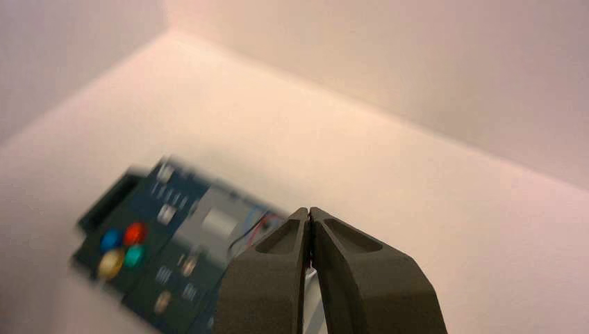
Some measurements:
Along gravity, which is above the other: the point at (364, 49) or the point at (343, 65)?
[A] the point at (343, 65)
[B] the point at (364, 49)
B
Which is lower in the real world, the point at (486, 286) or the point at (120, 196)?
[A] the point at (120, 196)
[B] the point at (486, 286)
B
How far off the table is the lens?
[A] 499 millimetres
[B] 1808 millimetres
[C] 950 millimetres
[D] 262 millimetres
A
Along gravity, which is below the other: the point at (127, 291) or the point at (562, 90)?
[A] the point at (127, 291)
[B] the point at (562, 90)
A
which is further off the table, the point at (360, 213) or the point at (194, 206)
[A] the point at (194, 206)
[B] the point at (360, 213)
A
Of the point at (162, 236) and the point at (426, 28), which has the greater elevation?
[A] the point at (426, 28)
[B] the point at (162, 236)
A
